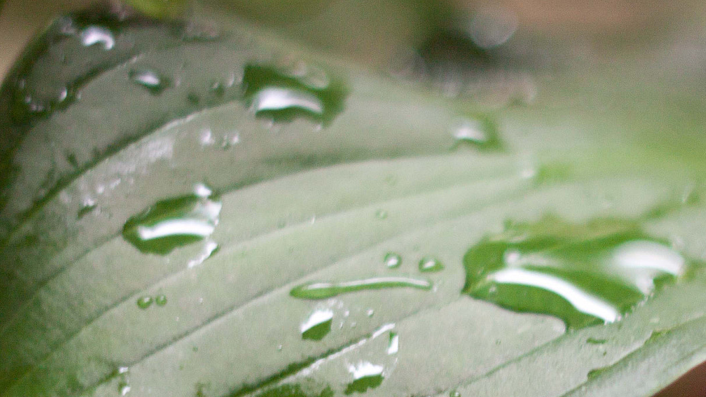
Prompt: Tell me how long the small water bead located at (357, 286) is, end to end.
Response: Around 16 millimeters.

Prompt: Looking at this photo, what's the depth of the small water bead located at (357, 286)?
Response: Around 134 millimeters.

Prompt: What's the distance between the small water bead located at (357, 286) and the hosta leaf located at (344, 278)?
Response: Around 2 millimeters.

